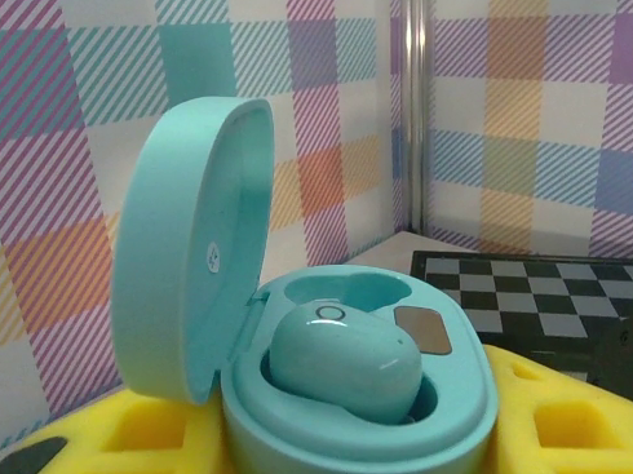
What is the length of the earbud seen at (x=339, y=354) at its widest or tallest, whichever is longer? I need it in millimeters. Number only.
20
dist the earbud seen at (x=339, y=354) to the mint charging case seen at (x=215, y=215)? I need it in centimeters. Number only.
3.3
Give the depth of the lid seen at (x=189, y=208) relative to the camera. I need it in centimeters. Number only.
5.3
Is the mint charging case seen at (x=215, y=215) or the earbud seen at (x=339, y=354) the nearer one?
earbud
